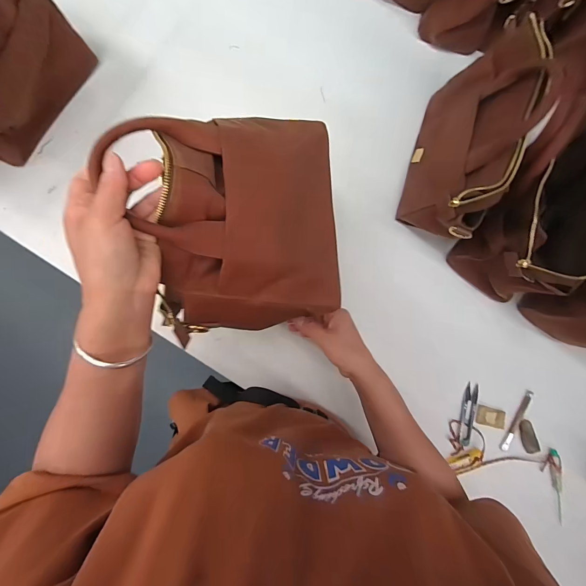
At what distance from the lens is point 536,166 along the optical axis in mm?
402

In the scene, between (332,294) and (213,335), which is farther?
(213,335)

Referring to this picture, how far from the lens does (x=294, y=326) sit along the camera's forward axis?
0.456 m

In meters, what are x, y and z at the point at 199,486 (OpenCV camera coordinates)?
(-0.062, 0.127, 0.214)

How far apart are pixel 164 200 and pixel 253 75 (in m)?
0.450

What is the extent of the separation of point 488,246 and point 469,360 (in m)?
0.208

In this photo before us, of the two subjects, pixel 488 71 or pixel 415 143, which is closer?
pixel 488 71

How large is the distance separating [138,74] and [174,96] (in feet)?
0.236

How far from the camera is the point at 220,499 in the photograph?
209mm

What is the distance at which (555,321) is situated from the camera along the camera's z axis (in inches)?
21.42

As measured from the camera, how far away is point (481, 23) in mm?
553

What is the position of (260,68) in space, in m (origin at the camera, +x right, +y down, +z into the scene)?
(-0.059, -0.410, 0.593)

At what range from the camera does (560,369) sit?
0.549 m

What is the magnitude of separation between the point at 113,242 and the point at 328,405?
0.420 meters

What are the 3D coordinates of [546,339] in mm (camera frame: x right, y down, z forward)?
(430, 80, 553)

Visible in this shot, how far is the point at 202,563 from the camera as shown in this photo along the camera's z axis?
18.0 centimetres

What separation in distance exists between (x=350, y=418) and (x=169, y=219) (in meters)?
0.420

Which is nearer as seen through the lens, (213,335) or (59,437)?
(59,437)

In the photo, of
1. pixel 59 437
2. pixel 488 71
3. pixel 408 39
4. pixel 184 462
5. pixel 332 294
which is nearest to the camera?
pixel 184 462

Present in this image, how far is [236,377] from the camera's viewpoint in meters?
0.542

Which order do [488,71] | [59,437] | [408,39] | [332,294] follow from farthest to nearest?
[408,39], [488,71], [332,294], [59,437]

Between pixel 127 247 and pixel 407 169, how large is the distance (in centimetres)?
49.9

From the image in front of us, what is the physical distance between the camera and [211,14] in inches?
23.44
